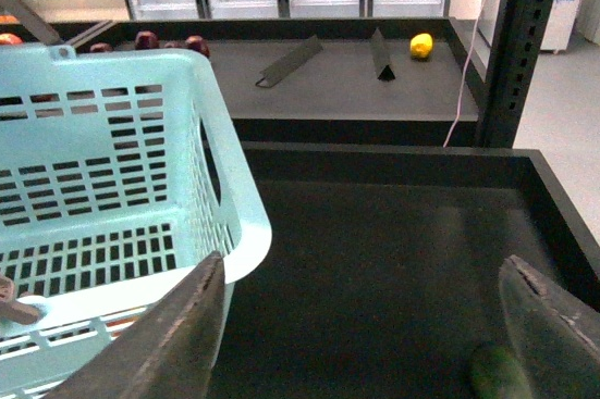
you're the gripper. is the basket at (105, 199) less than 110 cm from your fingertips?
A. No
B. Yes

B.

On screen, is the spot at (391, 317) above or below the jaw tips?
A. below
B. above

A.

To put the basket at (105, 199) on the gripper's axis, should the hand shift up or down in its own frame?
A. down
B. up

A.

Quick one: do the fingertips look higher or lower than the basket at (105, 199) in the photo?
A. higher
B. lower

B.

